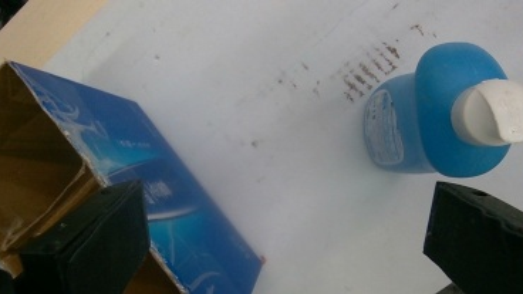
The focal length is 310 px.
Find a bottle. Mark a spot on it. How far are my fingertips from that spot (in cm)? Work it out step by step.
Where the fingertips would meet: at (280, 191), depth ≈ 11.4 cm
Bottle: at (449, 111), depth ≈ 16.7 cm
Forward = object depth − fingertip depth = 16.7 − 11.4 = 5.3 cm
Right of the fingertips ≈ 9.7 cm
Down from the fingertips ≈ -4.0 cm
Distance = √(forward² + right² + down²) = √(5.3² + 9.7² + (-4.0)²) = 11.8 cm
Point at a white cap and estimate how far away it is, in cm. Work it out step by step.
Location: (493, 107)
Edge pixels: (492, 80), (492, 145)
Apparent size = 145 − 80 = 65 px
Physical size ≈ 3.2 cm
Distance = focal length × physical size ÷ apparent size = 310 × 3.2 ÷ 65 = 15.3 cm
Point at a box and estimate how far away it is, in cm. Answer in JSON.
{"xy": [54, 138], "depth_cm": 32.2}
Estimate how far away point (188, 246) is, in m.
0.239
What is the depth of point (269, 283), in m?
0.362
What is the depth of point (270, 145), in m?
0.353
